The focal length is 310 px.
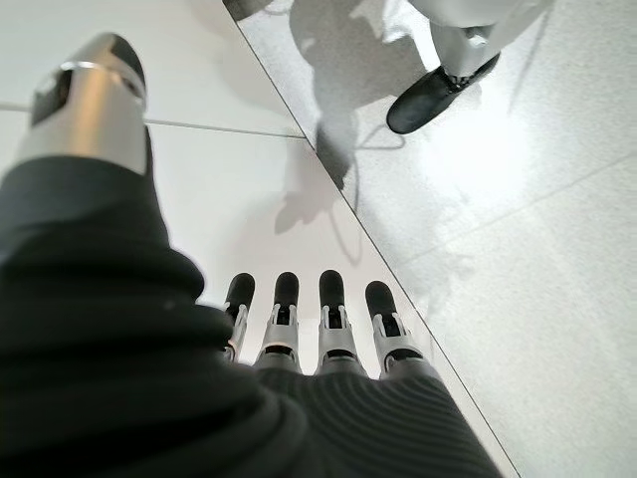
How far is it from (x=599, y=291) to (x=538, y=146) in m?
0.268

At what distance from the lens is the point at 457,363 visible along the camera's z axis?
642 millimetres

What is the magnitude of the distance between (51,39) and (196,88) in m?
0.126

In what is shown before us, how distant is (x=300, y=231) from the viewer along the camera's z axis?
32.8 centimetres

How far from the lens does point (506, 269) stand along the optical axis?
578 mm

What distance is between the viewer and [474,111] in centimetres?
53.6

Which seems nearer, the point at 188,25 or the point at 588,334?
the point at 188,25

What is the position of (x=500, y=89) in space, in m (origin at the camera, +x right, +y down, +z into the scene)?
(0.326, -0.212, 0.520)

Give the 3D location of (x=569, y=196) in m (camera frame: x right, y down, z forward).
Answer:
(0.443, -0.039, 0.528)

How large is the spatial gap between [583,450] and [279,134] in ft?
2.662

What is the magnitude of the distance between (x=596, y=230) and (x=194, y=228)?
25.33 inches

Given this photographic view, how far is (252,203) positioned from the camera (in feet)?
0.904

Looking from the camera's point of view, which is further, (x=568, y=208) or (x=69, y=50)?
(x=568, y=208)

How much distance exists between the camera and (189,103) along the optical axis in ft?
0.906

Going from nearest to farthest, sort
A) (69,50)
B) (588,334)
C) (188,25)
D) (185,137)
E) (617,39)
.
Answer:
(69,50) → (185,137) → (188,25) → (617,39) → (588,334)

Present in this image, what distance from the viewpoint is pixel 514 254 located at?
569 millimetres

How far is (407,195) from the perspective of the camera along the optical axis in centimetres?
59.3

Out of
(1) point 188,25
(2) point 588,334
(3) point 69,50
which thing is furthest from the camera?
(2) point 588,334

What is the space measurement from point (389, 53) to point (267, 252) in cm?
47.0

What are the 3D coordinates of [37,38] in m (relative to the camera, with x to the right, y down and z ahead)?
(-0.142, -0.100, 0.177)

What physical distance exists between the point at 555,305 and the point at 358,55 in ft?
1.841

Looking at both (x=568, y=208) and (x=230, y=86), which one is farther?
(x=568, y=208)

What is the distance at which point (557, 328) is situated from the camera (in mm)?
578
